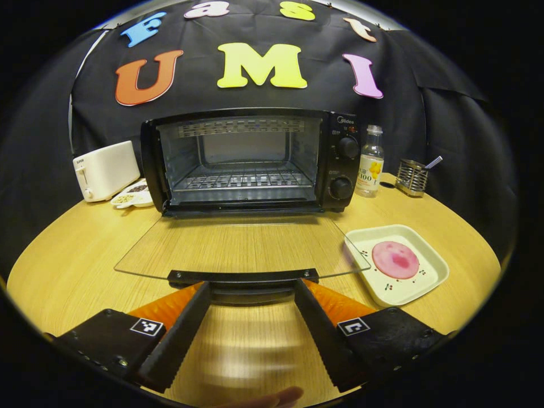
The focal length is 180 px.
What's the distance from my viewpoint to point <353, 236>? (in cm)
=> 24.8 cm
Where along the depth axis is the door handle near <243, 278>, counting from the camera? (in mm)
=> 152 mm
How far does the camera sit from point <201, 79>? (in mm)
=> 472 mm
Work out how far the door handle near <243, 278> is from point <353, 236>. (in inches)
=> 7.0 in
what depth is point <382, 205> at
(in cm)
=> 35.8 cm
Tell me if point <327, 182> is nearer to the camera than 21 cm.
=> No
